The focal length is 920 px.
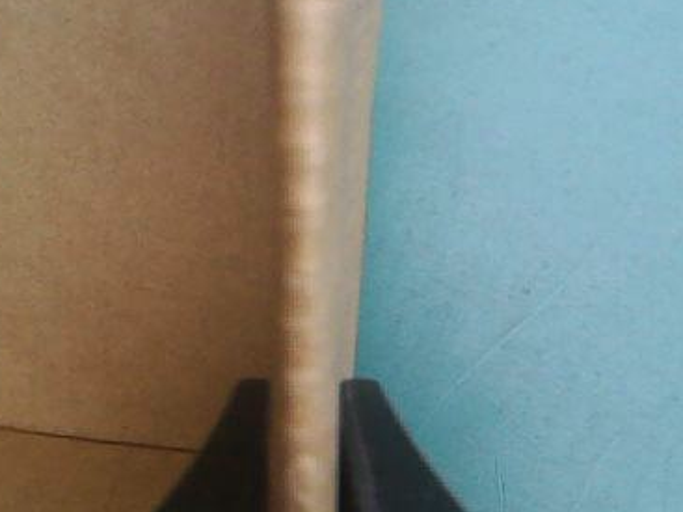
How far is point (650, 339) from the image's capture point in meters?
0.281

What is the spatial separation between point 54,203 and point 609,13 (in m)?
0.195

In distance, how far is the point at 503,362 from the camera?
28.1 cm

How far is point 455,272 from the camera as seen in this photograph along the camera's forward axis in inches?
11.20

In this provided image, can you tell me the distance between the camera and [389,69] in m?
0.292

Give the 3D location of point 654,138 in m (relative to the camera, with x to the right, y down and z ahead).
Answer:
(0.096, -0.036, 0.288)

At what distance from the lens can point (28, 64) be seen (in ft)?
0.547

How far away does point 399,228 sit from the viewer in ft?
0.939

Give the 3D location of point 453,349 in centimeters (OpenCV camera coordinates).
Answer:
(3.4, 2.8, 28.2)

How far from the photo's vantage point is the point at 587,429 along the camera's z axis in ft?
0.914

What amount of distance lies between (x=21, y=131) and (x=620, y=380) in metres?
0.190

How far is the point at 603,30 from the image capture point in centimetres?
29.3

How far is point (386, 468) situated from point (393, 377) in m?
0.186

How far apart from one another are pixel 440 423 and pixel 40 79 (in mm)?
163

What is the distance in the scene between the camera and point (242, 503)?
0.290ft

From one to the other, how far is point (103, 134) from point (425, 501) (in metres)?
0.107

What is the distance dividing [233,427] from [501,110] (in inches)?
8.16

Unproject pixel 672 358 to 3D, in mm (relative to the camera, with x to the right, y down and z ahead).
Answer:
(98, 30, 281)
